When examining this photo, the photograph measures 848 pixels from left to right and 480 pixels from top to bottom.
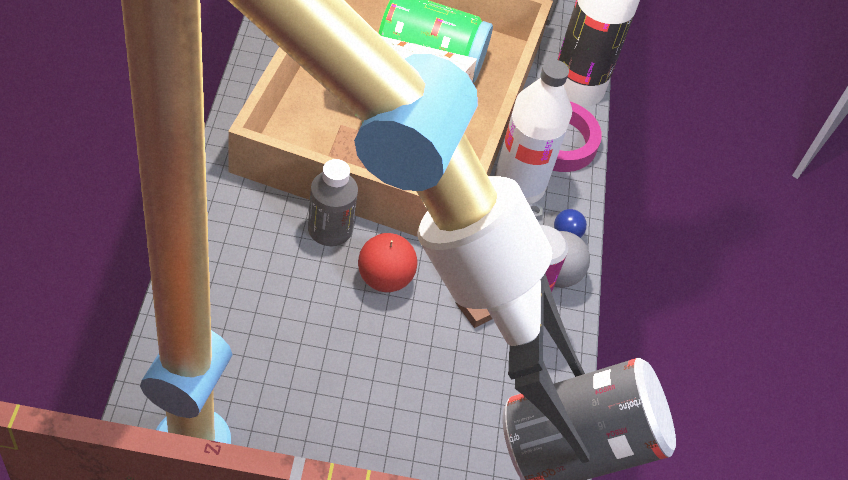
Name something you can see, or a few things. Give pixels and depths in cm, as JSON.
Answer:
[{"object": "bottle", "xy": [332, 204], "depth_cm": 125.4}]

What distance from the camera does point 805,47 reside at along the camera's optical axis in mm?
2811

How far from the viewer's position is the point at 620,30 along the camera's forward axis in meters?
1.405

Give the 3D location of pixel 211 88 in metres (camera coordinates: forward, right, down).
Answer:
(2.459, -0.470, -0.335)

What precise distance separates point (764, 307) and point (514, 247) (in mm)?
1726

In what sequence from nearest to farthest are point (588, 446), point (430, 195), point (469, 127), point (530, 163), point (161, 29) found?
point (161, 29), point (430, 195), point (588, 446), point (530, 163), point (469, 127)

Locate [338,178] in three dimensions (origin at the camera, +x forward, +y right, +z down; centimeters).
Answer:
(123.6, -9.5, -6.8)

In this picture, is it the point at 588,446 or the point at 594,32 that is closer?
the point at 588,446

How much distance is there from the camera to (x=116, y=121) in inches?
93.16

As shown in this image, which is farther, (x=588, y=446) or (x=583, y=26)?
(x=583, y=26)

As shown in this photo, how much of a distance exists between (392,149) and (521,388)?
17.9 cm

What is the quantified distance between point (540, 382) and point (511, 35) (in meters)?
0.934

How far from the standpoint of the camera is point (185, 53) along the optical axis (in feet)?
2.182

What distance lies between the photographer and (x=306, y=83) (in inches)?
57.59

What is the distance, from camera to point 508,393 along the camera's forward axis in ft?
4.030

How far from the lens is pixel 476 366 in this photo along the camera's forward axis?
1.243 m

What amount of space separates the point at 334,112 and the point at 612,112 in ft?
4.185

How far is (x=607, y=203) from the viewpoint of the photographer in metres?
2.413
